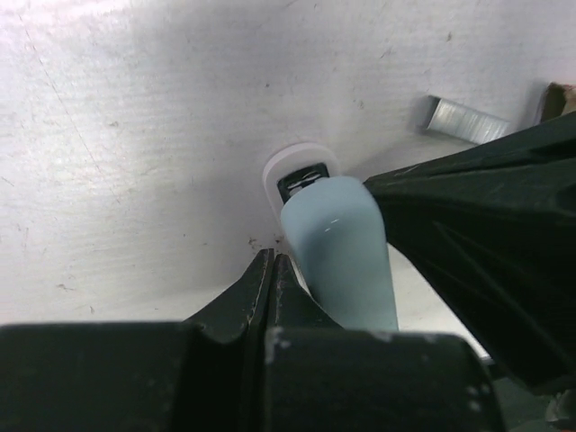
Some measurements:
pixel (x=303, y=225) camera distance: 9.9cm
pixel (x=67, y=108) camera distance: 11.3cm
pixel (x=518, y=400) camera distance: 27.4cm
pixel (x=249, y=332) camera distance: 7.0cm
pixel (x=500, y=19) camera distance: 13.0cm
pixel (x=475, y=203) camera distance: 8.0cm
